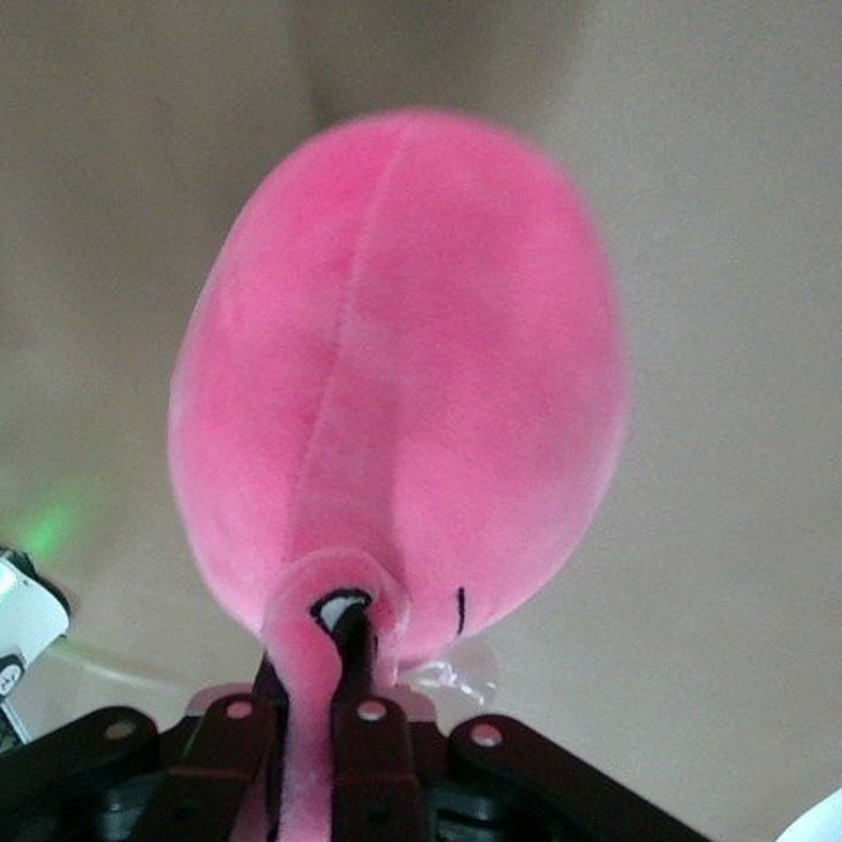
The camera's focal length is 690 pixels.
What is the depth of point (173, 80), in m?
0.443
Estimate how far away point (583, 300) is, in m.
0.198
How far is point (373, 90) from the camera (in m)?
0.415
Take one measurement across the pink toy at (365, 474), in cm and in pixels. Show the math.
True size ≈ 13.4 cm
Edge pixels: (188, 527), (625, 398)
Size in the image = sqrt((625 - 188)^2 + (527 - 398)^2) = 456 px
